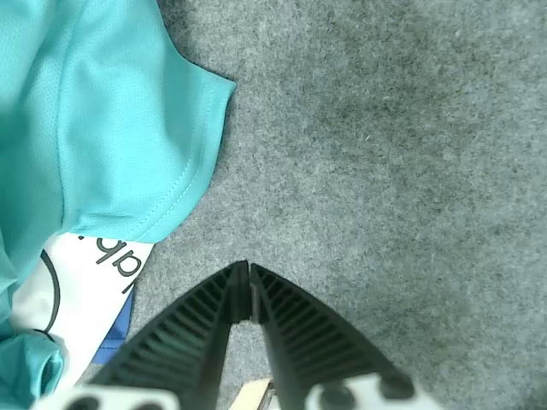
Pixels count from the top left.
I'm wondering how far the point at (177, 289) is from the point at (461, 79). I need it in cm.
20.4cm.
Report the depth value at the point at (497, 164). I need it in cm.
22.1cm.
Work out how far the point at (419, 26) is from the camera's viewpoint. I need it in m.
0.210m.
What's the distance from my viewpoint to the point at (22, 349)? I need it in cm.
19.6cm.
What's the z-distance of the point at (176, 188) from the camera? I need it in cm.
19.2cm.
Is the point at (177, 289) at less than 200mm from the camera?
No.
